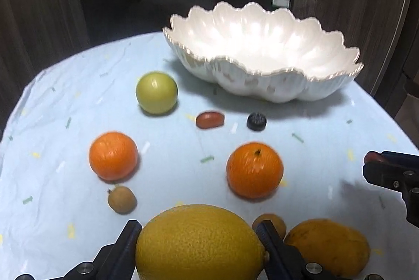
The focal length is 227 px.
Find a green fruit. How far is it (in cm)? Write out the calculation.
Position in the image: (156, 93)
Endpoints: (135, 93), (178, 93)
Apparent size = 178 − 135 = 43 px
Physical size ≈ 4.7 cm
Distance = focal length × physical size ÷ apparent size = 227 × 4.7 ÷ 43 = 24.8 cm
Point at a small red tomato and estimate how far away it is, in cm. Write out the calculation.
Position in the image: (210, 120)
Endpoints: (195, 121), (224, 119)
Apparent size = √((224 − 195)² + (121 − 119)²) = 29 px
Physical size ≈ 3.2 cm
Distance = focal length × physical size ÷ apparent size = 227 × 3.2 ÷ 29 = 25.0 cm
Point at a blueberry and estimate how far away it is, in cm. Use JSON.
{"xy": [257, 120], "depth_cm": 23.4}
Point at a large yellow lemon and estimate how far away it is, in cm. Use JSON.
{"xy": [198, 257], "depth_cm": 7.7}
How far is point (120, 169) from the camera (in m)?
0.19
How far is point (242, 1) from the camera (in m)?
0.45
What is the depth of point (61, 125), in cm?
25.1
